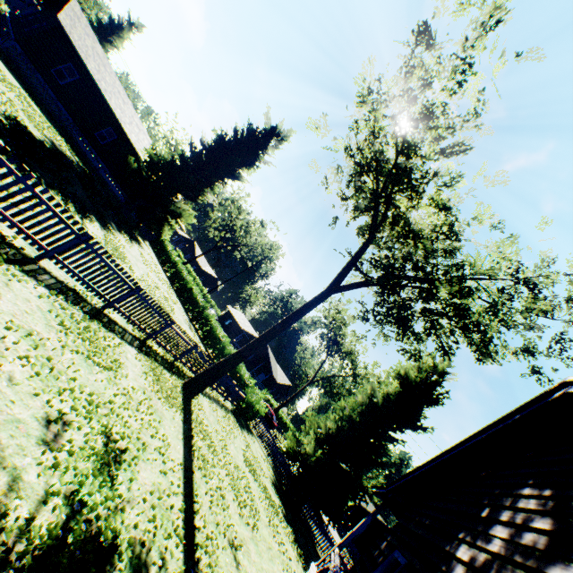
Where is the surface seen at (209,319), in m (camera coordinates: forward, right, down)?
(29.08, -7.77, 3.32)

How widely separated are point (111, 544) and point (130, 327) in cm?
770

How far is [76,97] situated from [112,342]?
26.8m

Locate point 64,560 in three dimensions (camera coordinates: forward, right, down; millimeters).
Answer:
(3457, -2685, 3300)

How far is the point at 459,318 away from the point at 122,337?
47.4 feet

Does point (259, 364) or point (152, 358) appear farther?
point (259, 364)

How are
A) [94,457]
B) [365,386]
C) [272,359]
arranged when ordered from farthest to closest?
[272,359] > [365,386] > [94,457]

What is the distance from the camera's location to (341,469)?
20.9m

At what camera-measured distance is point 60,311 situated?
6.90 meters

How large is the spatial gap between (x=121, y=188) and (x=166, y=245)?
8110 mm

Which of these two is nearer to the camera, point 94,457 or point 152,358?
point 94,457

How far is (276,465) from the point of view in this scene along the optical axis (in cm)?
2227

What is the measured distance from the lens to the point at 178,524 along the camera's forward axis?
6.13 m

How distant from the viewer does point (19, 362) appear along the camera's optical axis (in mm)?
4754

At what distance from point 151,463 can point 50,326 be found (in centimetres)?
381

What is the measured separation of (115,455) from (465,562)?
19.3 ft

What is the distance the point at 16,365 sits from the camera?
4.66m

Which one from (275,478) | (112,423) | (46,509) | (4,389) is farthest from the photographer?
(275,478)

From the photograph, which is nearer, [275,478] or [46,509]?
[46,509]

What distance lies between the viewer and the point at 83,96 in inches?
964

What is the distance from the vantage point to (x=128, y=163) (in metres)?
27.5

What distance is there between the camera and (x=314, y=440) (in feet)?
66.7

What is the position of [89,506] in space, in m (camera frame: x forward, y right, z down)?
(4.35, -2.98, 3.34)
